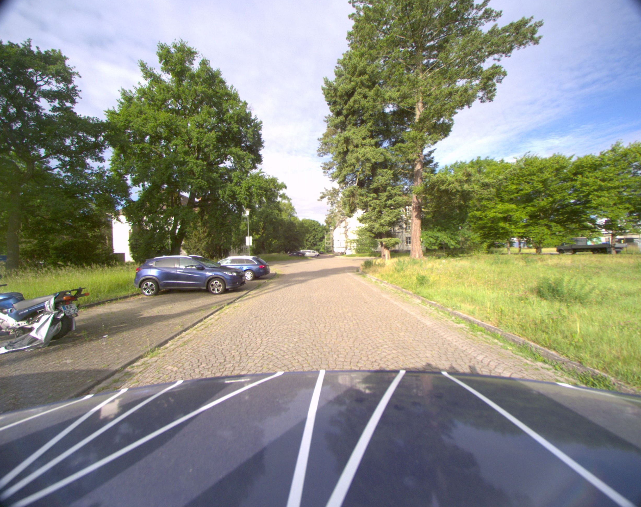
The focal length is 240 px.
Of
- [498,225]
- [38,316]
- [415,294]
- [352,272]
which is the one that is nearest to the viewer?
[38,316]

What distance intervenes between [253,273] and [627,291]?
14.9 metres

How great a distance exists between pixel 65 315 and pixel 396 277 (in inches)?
439

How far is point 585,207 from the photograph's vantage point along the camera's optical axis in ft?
75.2

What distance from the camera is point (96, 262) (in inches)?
1016

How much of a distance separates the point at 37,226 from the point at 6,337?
27.6 m

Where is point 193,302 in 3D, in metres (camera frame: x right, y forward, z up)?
(-4.67, 8.79, -1.80)

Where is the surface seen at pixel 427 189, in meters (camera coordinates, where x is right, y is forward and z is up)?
(8.15, 17.92, 4.83)

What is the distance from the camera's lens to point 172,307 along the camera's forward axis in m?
7.98

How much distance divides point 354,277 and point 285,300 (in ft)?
25.1

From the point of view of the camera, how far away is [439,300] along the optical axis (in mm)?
6890

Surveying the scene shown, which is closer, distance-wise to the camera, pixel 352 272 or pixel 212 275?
pixel 212 275

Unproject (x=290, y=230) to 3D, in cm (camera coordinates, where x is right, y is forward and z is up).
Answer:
(-1002, 7851, 756)

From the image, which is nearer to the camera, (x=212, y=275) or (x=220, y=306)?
(x=220, y=306)

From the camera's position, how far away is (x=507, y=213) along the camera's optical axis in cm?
2448

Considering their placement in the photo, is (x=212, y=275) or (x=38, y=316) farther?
(x=212, y=275)

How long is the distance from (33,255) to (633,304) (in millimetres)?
41620

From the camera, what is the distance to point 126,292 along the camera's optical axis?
9.79 m

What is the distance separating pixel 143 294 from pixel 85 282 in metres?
1.82

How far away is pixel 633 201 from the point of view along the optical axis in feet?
60.7

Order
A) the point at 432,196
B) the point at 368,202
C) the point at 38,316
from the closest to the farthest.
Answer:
1. the point at 38,316
2. the point at 432,196
3. the point at 368,202

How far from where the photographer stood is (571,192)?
24.6 metres

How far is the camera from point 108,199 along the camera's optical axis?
709 inches
